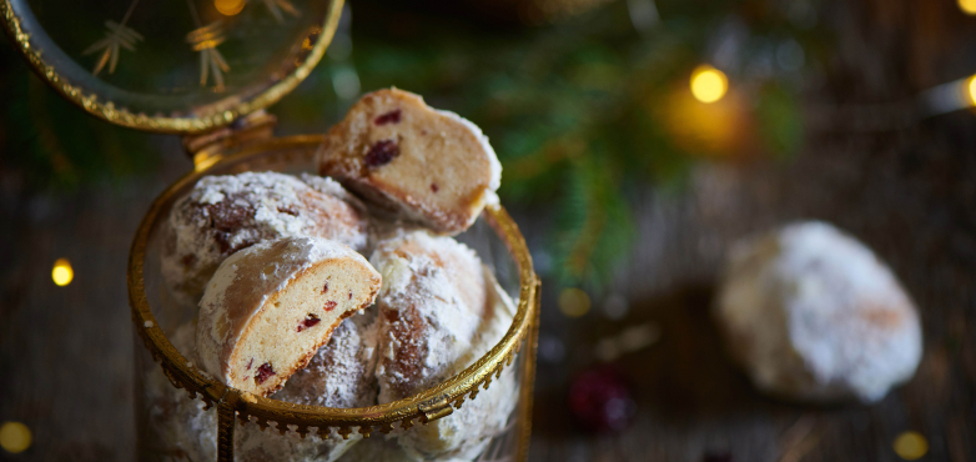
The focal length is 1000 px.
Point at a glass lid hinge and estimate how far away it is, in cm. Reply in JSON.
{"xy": [229, 137], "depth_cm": 22.8}
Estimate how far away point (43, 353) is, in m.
0.286
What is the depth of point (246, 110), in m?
0.226
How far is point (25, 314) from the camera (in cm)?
29.4
